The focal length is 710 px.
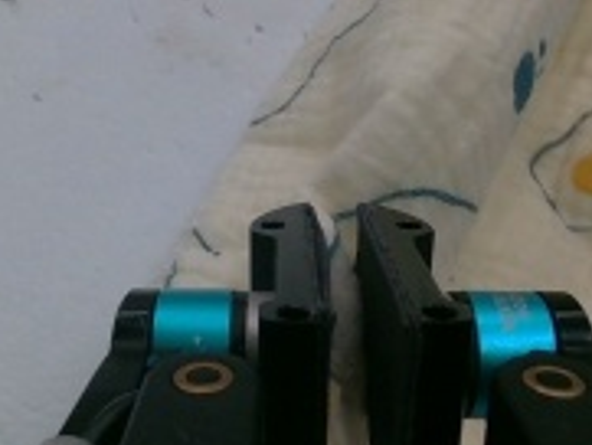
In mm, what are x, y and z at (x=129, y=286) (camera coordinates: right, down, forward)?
(-36, 14, 152)

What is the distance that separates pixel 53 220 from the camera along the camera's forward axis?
0.161 m

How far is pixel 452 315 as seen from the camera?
8.0 cm

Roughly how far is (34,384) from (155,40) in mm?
102

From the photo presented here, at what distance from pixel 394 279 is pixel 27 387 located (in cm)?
8.7

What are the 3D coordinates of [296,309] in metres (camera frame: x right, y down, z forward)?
(0.000, 0.010, 0.081)

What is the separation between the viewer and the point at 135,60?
19.2 cm

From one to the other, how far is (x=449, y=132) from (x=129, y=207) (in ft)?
0.246

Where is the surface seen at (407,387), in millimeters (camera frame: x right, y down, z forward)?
(12, 18, 80)

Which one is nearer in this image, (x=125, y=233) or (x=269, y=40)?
(x=125, y=233)

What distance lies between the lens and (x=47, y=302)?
149 millimetres

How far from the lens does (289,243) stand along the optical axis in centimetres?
9.6

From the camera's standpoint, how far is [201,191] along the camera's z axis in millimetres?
168

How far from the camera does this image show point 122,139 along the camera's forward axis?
0.176 metres

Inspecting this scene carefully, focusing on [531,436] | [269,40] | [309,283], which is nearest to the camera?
[531,436]

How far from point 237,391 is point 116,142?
0.395ft

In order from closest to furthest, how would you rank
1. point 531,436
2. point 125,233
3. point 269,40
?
point 531,436 < point 125,233 < point 269,40

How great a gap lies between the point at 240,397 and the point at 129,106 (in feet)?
0.428

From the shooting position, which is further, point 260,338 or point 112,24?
point 112,24

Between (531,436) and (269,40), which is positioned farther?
(269,40)

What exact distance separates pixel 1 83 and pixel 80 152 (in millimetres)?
34

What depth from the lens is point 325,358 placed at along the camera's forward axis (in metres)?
0.080

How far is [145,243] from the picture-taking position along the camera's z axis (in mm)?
159
